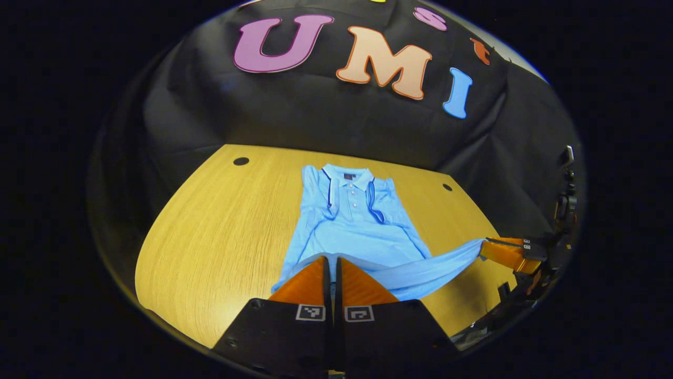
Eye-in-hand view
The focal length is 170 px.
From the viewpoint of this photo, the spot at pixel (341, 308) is 3 inches away.
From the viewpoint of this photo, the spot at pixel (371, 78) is 16 inches away.
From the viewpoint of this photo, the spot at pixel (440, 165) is 27 inches away.
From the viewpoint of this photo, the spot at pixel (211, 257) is 9 inches away.
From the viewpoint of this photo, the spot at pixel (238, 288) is 8 inches away.
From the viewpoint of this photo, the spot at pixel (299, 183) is 17 inches away.
